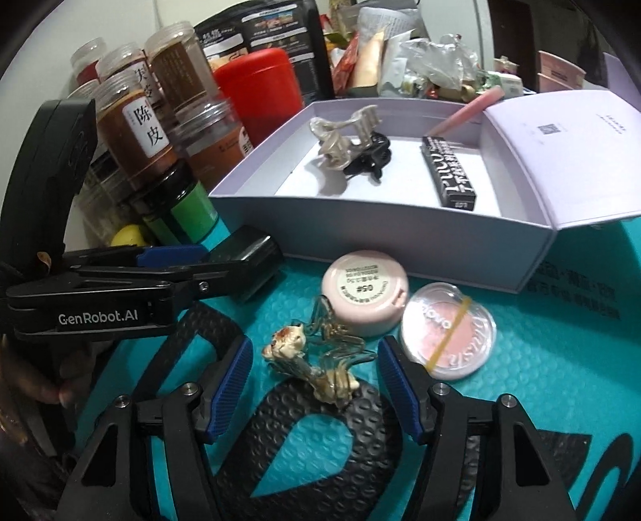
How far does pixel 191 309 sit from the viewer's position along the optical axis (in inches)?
6.93

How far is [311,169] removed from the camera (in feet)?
0.841

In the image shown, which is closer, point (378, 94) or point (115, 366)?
point (115, 366)

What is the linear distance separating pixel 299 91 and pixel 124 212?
257 millimetres

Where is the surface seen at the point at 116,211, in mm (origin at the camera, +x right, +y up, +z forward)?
(-260, 81, 237)

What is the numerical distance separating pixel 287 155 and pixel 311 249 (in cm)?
14.2

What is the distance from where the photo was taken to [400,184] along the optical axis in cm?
20.9

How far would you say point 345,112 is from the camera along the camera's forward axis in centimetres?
26.9

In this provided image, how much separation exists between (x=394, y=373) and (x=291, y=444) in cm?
6.6

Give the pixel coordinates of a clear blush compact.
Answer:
(449,333)

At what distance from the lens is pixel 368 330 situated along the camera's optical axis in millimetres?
127

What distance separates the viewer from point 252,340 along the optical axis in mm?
149

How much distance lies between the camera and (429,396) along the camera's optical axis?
72mm

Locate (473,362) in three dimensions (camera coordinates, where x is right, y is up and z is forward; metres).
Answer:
(0.079, -0.044, 0.100)

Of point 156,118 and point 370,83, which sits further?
point 370,83

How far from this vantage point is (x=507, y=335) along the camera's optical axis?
109 mm

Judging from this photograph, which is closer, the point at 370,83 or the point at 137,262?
the point at 137,262

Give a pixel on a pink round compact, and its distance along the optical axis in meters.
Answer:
[365,293], 0.127 meters

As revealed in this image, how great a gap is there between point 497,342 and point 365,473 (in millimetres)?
100
